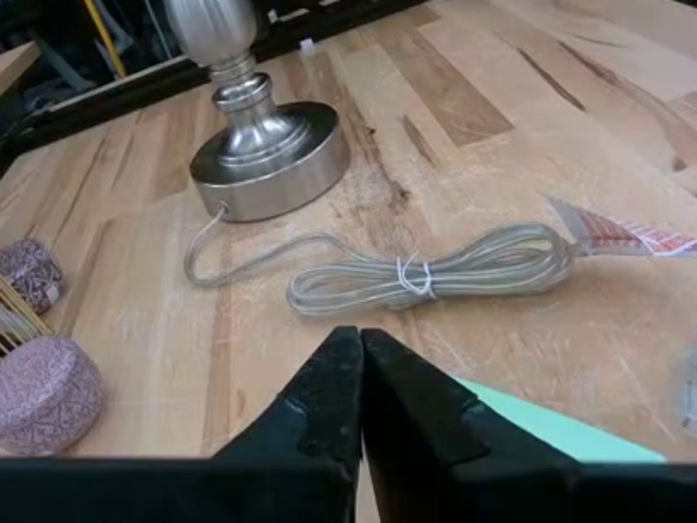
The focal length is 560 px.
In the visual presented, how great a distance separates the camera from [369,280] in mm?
322

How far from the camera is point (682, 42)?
0.45 m

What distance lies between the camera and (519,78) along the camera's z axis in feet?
1.57

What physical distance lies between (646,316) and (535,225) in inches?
2.57

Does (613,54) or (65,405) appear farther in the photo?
(613,54)

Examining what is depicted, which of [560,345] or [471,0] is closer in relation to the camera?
[560,345]

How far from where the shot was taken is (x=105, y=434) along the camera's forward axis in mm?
298

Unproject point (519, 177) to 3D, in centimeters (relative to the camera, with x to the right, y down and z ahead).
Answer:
(11.1, -5.5, 37.3)

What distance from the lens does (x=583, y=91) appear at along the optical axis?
1.415ft

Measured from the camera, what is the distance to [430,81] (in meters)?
0.52

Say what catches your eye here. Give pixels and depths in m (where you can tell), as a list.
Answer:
- cord [470,268]
- lamp stand [257,127]: 0.422 m

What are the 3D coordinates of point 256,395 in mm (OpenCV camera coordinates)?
(-50, 71, 292)

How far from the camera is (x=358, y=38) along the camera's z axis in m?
0.67

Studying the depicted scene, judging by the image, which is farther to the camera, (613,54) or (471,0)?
(471,0)

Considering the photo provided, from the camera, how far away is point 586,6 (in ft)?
1.80

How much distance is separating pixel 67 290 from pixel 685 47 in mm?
511

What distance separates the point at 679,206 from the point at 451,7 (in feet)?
1.45

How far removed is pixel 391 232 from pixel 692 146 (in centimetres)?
18.6
